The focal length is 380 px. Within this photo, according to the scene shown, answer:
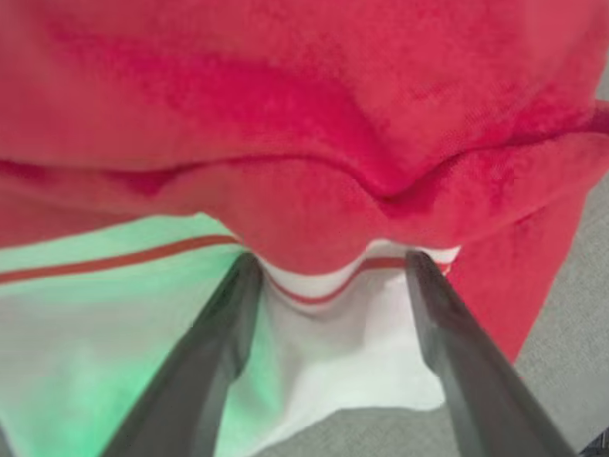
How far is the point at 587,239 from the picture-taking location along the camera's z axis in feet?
0.494

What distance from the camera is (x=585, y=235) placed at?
5.89 inches

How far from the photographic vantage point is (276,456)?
0.148 m

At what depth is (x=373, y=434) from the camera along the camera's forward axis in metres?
0.155

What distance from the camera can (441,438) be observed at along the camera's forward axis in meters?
0.164

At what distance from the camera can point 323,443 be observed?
151 mm

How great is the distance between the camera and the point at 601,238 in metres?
0.152

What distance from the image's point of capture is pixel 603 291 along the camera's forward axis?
162mm

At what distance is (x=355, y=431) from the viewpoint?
153 millimetres
